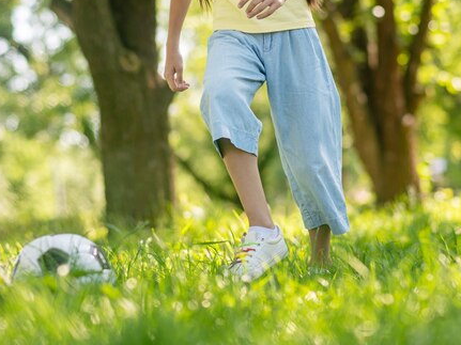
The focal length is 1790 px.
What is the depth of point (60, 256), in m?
5.70
